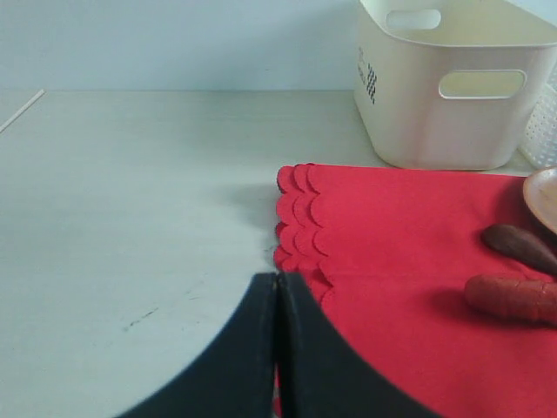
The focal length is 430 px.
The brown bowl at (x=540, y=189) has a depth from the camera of 425 millimeters.
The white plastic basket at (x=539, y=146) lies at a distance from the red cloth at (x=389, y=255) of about 245 millimeters.
